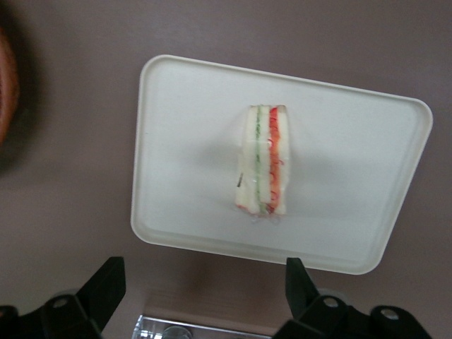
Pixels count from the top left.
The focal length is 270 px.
**Question:** After spinning the image half a turn, is the tray seen at (x=339, y=141) on the left-hand side?
**Answer:** yes

**Question:** Does dragging the tray seen at (x=339, y=141) rightward take it away from the middle of the image?
**Answer:** yes

